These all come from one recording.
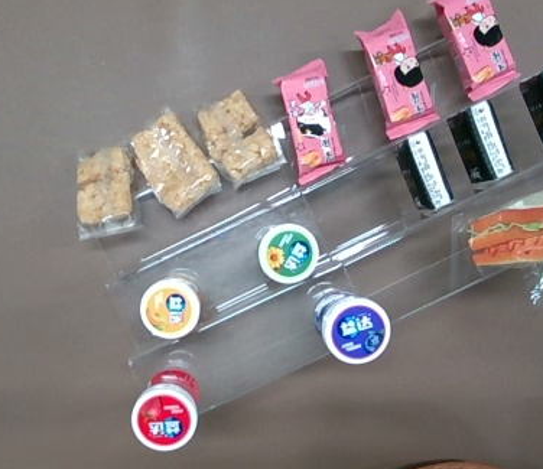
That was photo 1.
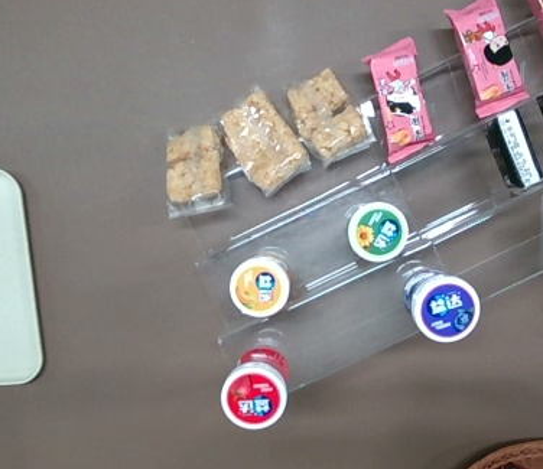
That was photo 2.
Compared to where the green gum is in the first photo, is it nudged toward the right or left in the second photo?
right
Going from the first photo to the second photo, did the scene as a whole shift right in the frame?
yes
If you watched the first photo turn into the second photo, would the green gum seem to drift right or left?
right
